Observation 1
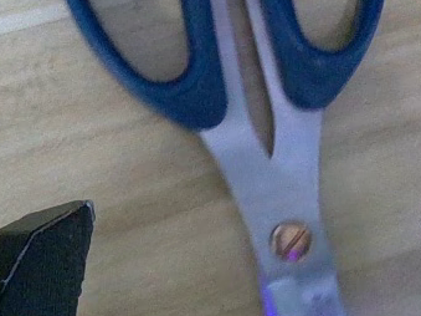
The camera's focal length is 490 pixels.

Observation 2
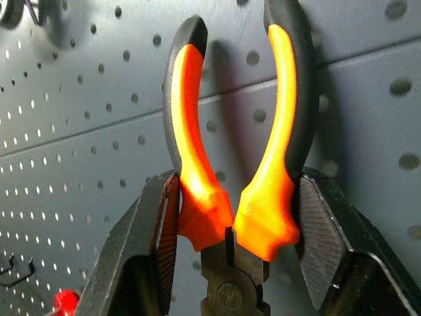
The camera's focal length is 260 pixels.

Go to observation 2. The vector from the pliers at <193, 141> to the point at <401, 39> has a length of 7.7 centimeters.
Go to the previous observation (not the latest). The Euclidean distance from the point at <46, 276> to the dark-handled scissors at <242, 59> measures 7.1 centimeters.
